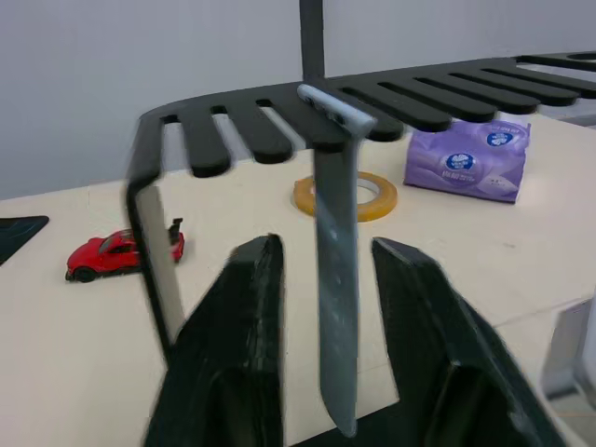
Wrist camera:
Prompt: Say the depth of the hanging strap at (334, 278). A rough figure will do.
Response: roughly 10 cm

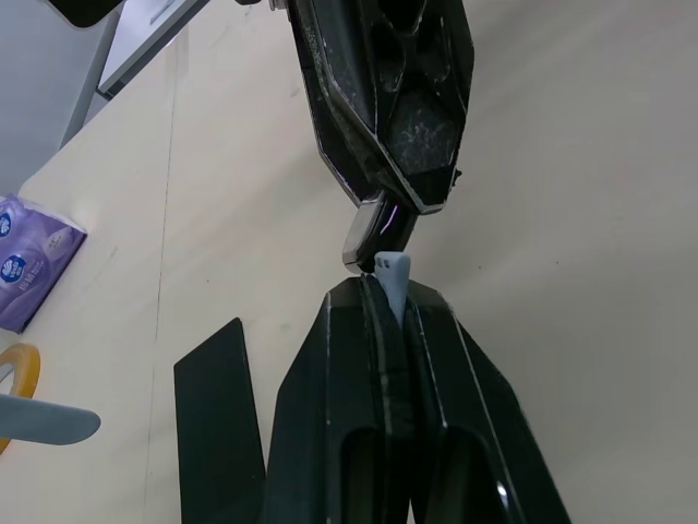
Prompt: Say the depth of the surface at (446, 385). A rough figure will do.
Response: roughly 6 cm

